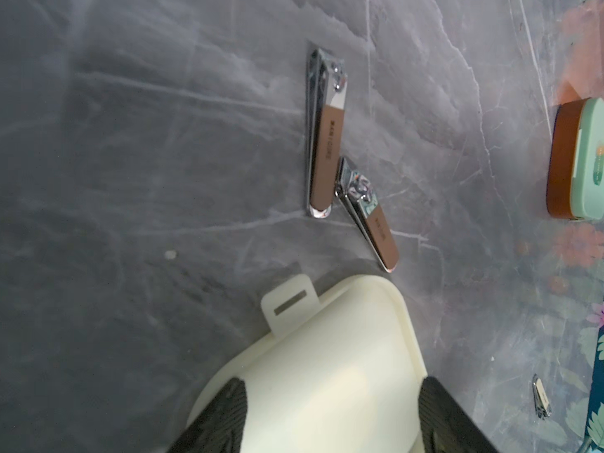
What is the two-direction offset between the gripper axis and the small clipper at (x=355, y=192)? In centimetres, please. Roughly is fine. right: 1 cm, up: 5 cm
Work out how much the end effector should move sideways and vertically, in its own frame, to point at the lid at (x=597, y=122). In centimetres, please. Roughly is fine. right: 25 cm, up: 6 cm
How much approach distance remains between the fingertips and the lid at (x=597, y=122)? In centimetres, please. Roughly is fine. 22 cm
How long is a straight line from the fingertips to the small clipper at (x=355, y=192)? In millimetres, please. 70 mm
